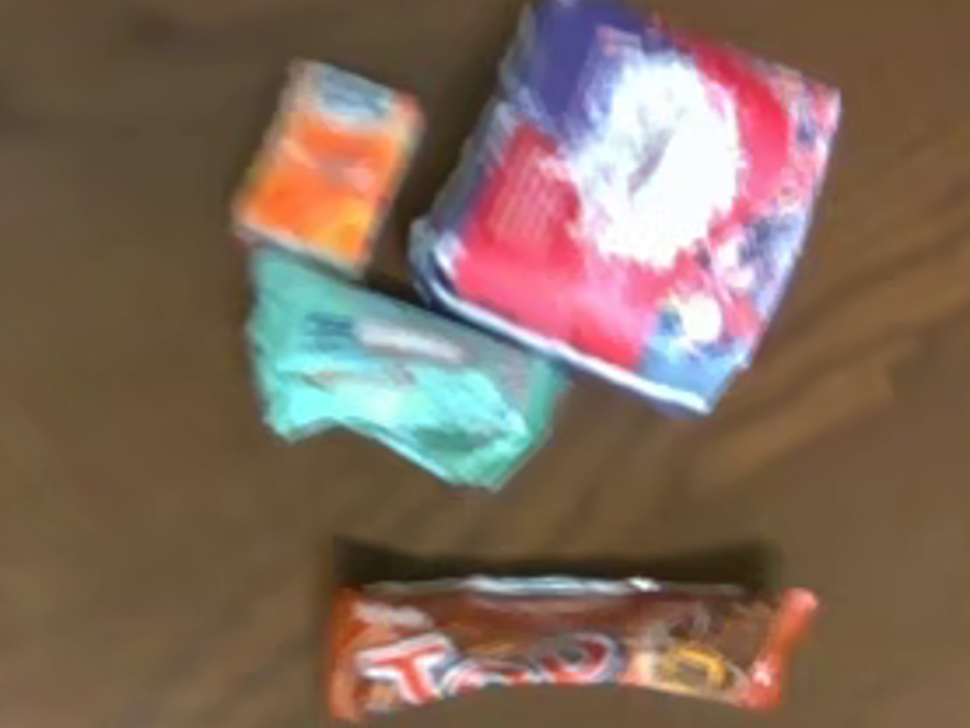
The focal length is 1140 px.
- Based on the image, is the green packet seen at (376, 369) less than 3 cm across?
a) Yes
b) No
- b
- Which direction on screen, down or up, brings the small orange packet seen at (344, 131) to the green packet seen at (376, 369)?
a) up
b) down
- b
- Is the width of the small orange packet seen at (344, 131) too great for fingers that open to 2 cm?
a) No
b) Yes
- b
